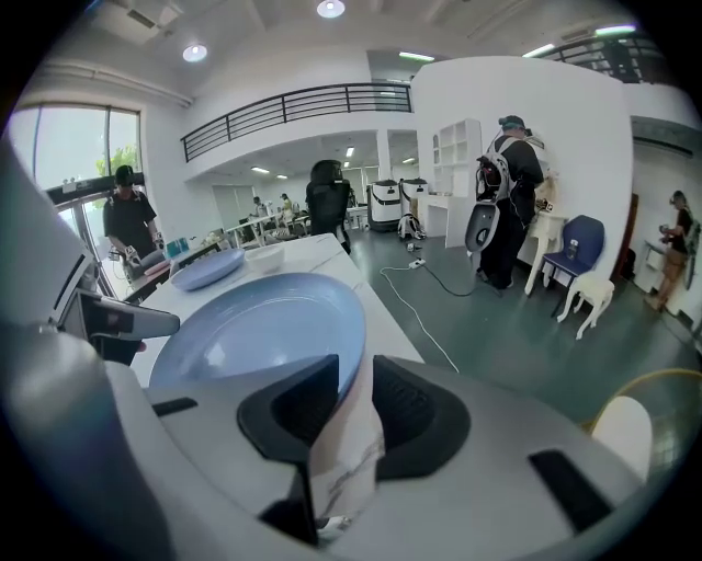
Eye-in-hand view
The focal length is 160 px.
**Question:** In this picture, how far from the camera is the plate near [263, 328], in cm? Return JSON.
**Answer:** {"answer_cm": 16.4}

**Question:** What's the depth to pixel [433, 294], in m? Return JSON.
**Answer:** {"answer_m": 1.397}

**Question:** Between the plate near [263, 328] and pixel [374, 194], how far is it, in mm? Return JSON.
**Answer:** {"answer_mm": 3522}

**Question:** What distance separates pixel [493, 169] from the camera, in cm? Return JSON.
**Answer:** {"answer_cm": 91.7}

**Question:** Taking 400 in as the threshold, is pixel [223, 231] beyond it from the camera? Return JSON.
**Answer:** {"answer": false}

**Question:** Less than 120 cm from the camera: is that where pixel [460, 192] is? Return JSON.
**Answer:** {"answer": false}

